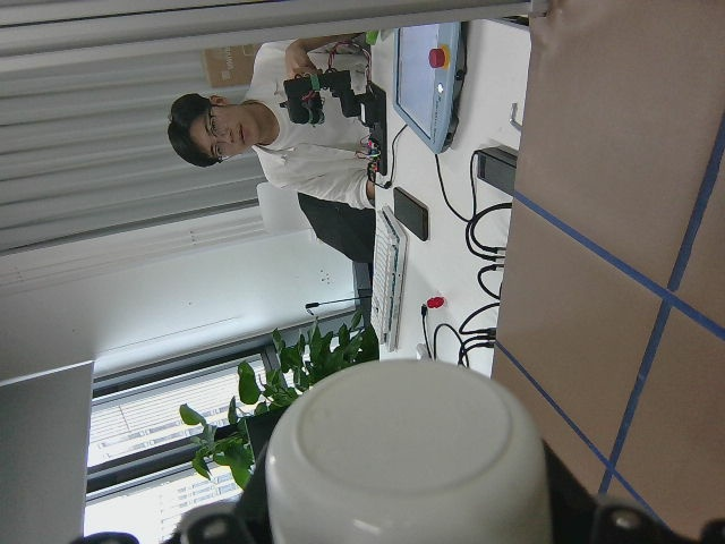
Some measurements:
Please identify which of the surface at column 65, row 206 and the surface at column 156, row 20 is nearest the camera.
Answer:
The surface at column 156, row 20.
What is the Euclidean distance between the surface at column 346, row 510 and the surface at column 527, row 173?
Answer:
Approx. 56.8 centimeters.
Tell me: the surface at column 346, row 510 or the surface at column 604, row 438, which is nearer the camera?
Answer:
The surface at column 346, row 510.
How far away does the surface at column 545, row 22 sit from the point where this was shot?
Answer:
Approx. 52.2 centimeters.
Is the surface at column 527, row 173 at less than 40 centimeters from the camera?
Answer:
No.
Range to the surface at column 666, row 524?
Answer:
Approx. 53.0 centimeters.
